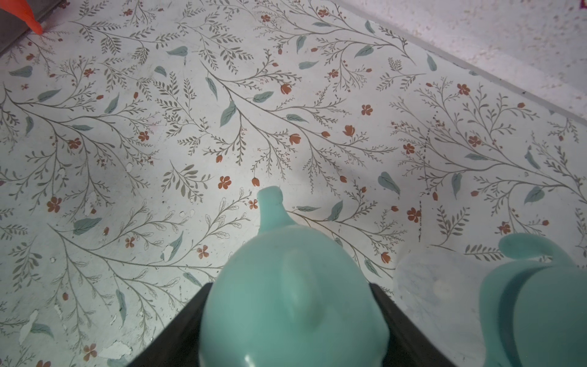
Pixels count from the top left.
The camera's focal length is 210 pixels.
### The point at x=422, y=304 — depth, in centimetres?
I'd say 22cm.

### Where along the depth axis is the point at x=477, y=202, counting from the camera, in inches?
Depth: 10in.

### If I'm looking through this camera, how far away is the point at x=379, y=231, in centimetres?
It's roughly 24cm from the lens.

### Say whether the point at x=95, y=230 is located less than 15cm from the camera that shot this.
no

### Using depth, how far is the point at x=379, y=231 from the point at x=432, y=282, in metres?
Estimated: 0.07m.

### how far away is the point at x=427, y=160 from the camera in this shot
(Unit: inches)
Somewhere near 11in.

